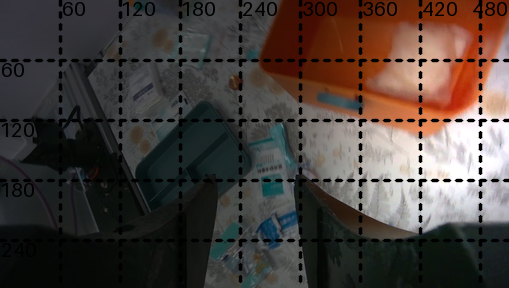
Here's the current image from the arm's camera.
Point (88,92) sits 66 cm from the camera.
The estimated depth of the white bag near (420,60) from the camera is 31 cm.
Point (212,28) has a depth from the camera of 51 cm.
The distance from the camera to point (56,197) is 65 cm.
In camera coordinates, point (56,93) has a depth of 73 cm.
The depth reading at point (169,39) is 56 cm.
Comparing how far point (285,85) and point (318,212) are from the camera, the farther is point (285,85).
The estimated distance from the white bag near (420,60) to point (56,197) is 82 cm.
